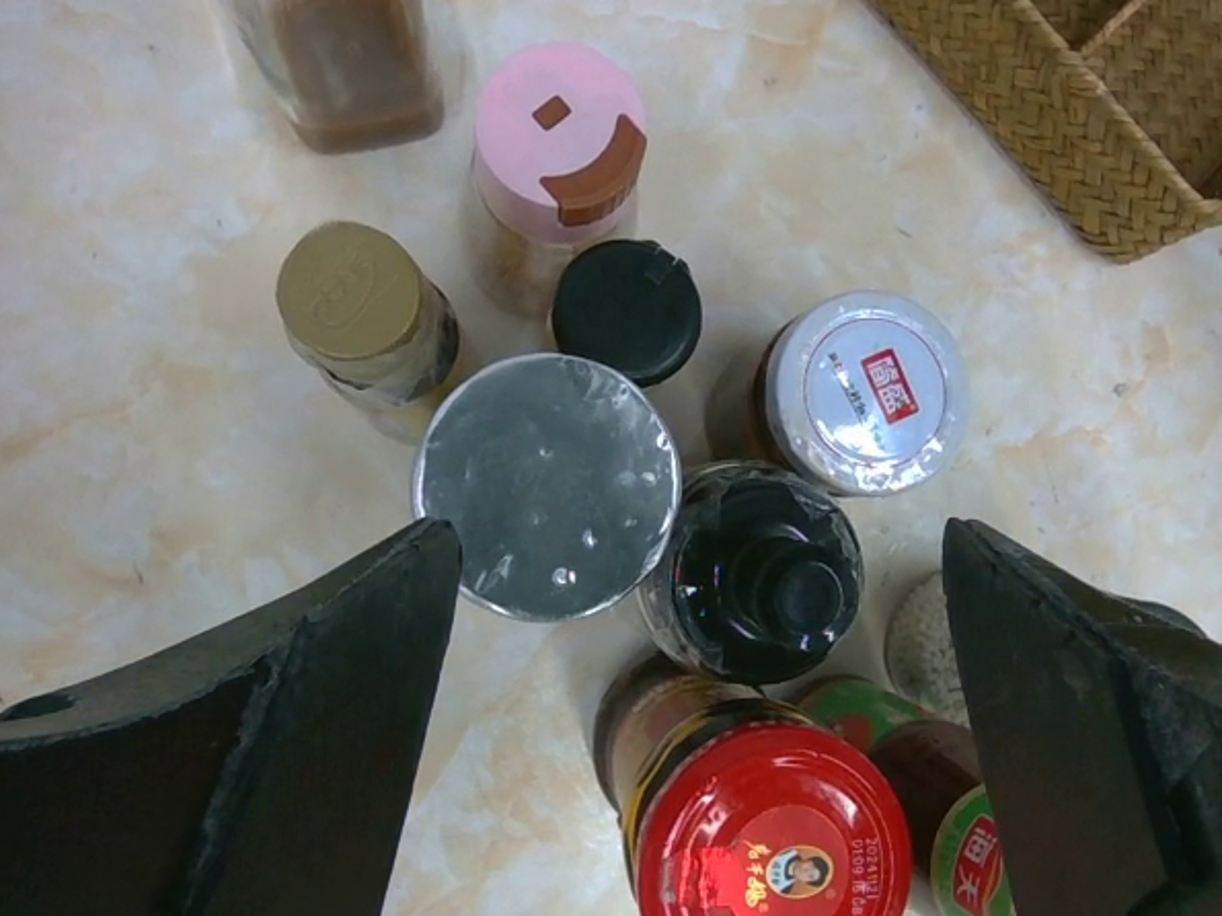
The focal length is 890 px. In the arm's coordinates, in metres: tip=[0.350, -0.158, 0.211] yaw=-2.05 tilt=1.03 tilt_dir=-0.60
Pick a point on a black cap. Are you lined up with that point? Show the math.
Black cap: pixel (625, 319)
Spot straight below the gripper: (658, 541)
Gap right in the image ~ -0.003 m
Gap up in the image ~ 0.059 m
Image right, in the arm's axes = (cos(yaw), sin(yaw)) = (cos(-2.05), sin(-2.05)) = (-0.461, -0.887)
Image up, in the arm's axes = (-sin(yaw), cos(yaw)) = (0.887, -0.461)
Move = gap right * image right + gap up * image up = -0.003 * (-0.461, -0.887) + 0.059 * (0.887, -0.461) = (0.054, -0.025) m
Target = tip + move = (0.350, -0.158) + (0.054, -0.025) = (0.404, -0.183) m
Distance to move = sqrt(0.054**2 + (-0.025)**2) = 0.060 m
Lined up (within 0.02 m)? 0.060 >= 0.02, so no
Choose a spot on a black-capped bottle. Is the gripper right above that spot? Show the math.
Black-capped bottle: pixel (750, 588)
Spot straight below the gripper: (658, 541)
Gap right in the image ~ 0.023 m
Gap up in the image ~ -0.010 m
Image right, in the arm's axes = (cos(yaw), sin(yaw)) = (cos(-2.05), sin(-2.05)) = (-0.461, -0.887)
Image up, in the arm's axes = (-sin(yaw), cos(yaw)) = (0.887, -0.461)
Move = gap right * image right + gap up * image up = 0.023 * (-0.461, -0.887) + (-0.010) * (0.887, -0.461) = (-0.019, -0.016) m
Target = tip + move = (0.350, -0.158) + (-0.019, -0.016) = (0.331, -0.174) m
Distance to move = sqrt((-0.019)**2 + (-0.016)**2) = 0.025 m
Lined up (within 0.02 m)? 0.025 >= 0.02, so no
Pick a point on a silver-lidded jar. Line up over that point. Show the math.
Silver-lidded jar: pixel (545, 459)
Spot straight below the gripper: (658, 541)
Gap right in the image ~ -0.024 m
Gap up in the image ~ 0.017 m
Image right, in the arm's axes = (cos(yaw), sin(yaw)) = (cos(-2.05), sin(-2.05)) = (-0.461, -0.887)
Image up, in the arm's axes = (-sin(yaw), cos(yaw)) = (0.887, -0.461)
Move = gap right * image right + gap up * image up = -0.024 * (-0.461, -0.887) + 0.017 * (0.887, -0.461) = (0.026, 0.013) m
Target = tip + move = (0.350, -0.158) + (0.026, 0.013) = (0.376, -0.145) m
Distance to move = sqrt(0.026**2 + 0.013**2) = 0.029 m
Lined up before the move (within 0.02 m)? 0.029 >= 0.02, so no
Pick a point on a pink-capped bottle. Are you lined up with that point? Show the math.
Pink-capped bottle: pixel (557, 105)
Spot straight below the gripper: (658, 541)
Gap right in the image ~ -0.023 m
Gap up in the image ~ 0.115 m
Image right, in the arm's axes = (cos(yaw), sin(yaw)) = (cos(-2.05), sin(-2.05)) = (-0.461, -0.887)
Image up, in the arm's axes = (-sin(yaw), cos(yaw)) = (0.887, -0.461)
Move = gap right * image right + gap up * image up = -0.023 * (-0.461, -0.887) + 0.115 * (0.887, -0.461) = (0.113, -0.033) m
Target = tip + move = (0.350, -0.158) + (0.113, -0.033) = (0.463, -0.191) m
Distance to move = sqrt(0.113**2 + (-0.033)**2) = 0.118 m
Lined up (within 0.02 m)? 0.118 >= 0.02, so no
